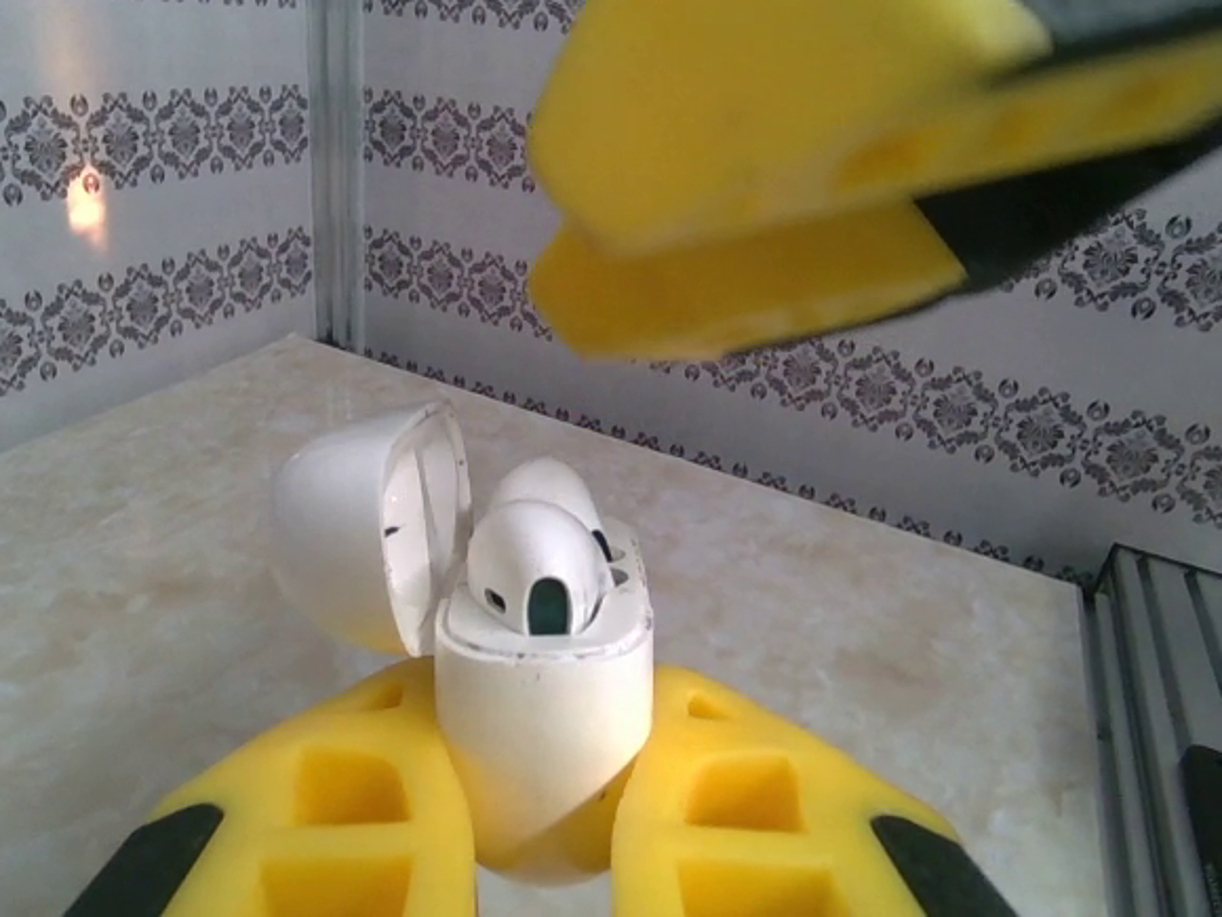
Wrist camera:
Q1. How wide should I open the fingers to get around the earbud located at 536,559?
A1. about 1.3cm

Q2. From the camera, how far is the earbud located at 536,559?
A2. about 7.1cm

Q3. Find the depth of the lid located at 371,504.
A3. about 6.9cm

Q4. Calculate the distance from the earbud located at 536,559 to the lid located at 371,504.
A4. about 1.5cm

